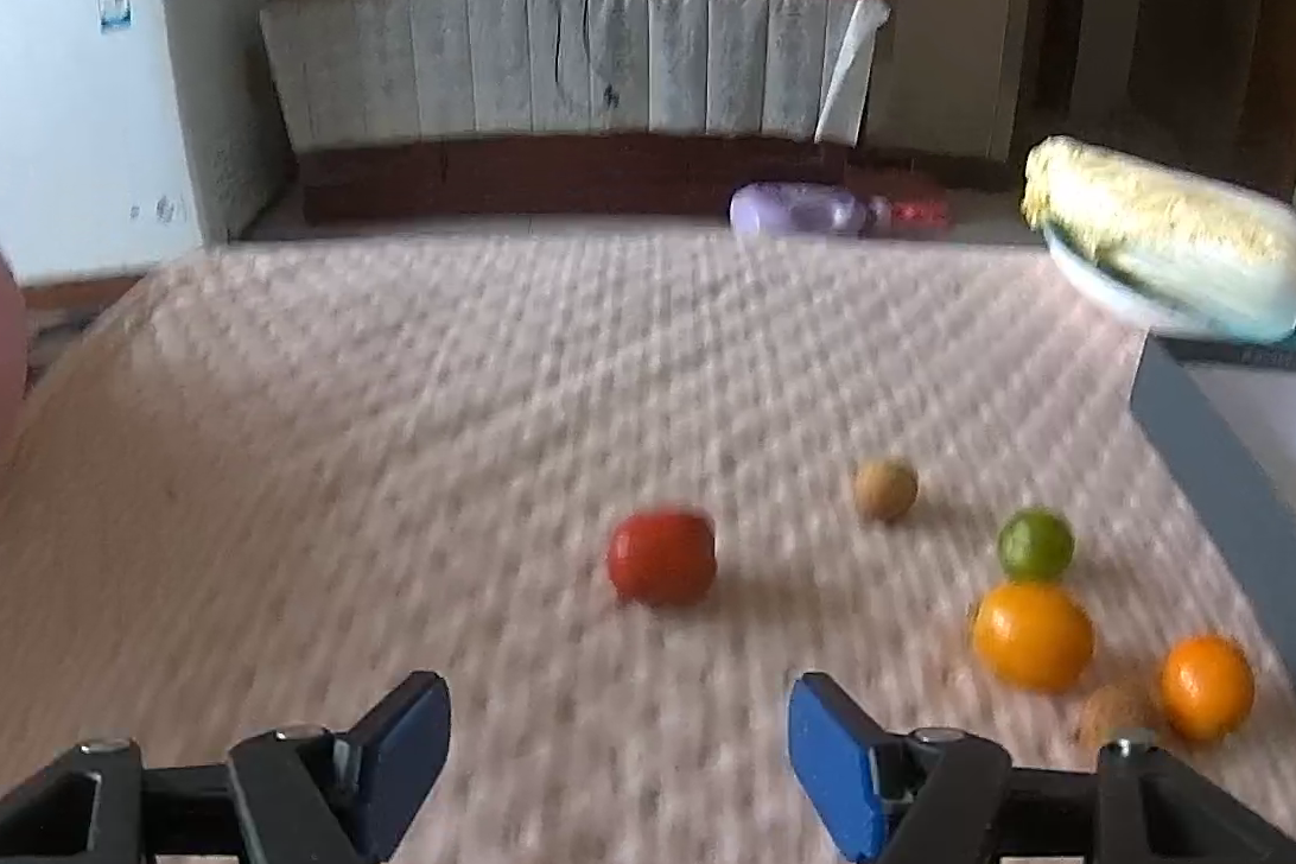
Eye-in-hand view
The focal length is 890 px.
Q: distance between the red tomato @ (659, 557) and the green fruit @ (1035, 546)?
About 13.0 cm

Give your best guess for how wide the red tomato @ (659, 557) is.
About 3.4 cm

